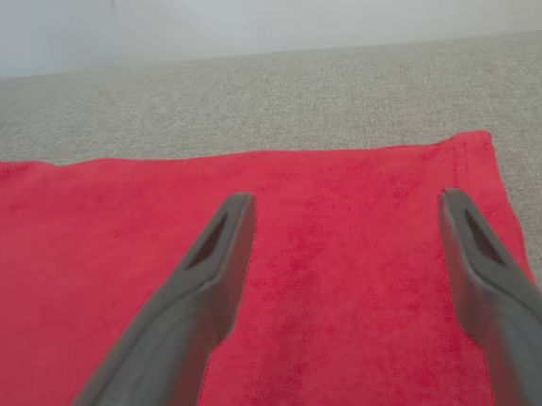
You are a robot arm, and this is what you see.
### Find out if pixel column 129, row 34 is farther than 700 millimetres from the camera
no

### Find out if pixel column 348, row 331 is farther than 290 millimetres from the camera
no

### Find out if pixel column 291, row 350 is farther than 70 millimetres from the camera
yes

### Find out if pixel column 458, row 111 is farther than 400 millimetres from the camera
no

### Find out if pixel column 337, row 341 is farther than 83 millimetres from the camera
yes

